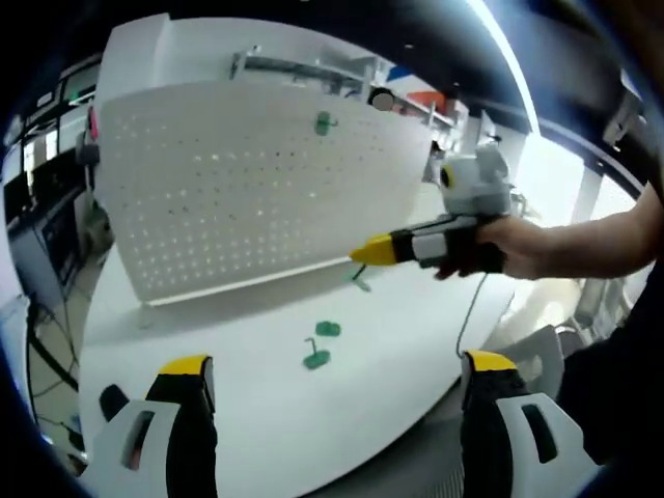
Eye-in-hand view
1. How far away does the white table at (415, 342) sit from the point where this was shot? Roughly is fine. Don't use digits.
Thirty-seven centimetres.
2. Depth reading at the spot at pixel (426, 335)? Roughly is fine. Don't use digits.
Thirty-nine centimetres.
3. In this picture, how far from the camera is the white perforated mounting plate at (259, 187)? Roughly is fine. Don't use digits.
Thirty-four centimetres.
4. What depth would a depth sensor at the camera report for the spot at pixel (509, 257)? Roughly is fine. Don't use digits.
Nineteen centimetres.
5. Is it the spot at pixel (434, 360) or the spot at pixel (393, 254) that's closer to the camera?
The spot at pixel (393, 254).
